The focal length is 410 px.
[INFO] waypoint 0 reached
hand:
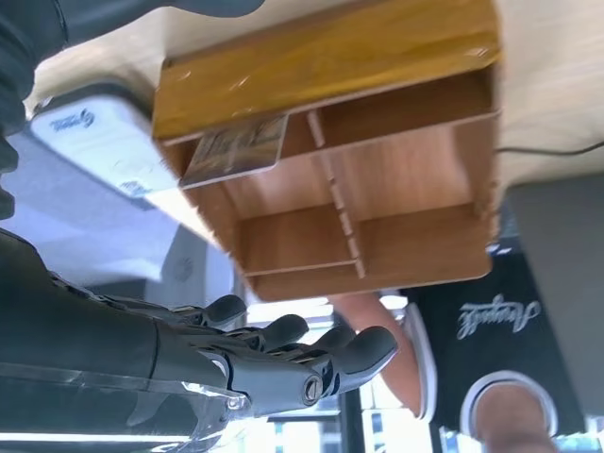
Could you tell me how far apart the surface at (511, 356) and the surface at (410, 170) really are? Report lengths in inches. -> Approximately 29.3in.
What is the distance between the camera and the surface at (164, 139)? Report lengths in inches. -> The surface at (164, 139) sits about 9.6in away.
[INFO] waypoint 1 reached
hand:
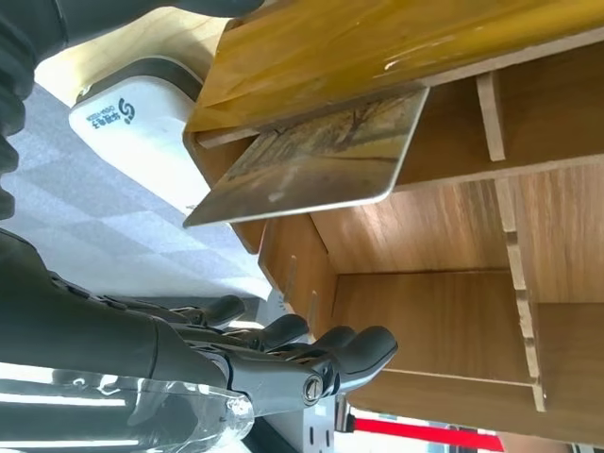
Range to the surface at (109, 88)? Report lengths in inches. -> The camera is 7.7in from the surface at (109, 88).
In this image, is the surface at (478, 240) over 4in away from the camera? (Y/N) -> Y
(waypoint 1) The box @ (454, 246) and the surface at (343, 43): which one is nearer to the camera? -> The nearer one is the surface at (343, 43).
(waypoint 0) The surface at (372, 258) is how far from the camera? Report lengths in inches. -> 13.0in.
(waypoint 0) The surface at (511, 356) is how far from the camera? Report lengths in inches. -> Maybe 34.3in.
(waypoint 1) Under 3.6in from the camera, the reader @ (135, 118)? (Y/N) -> N
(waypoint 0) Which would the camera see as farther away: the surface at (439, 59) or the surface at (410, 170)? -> It would be the surface at (410, 170).
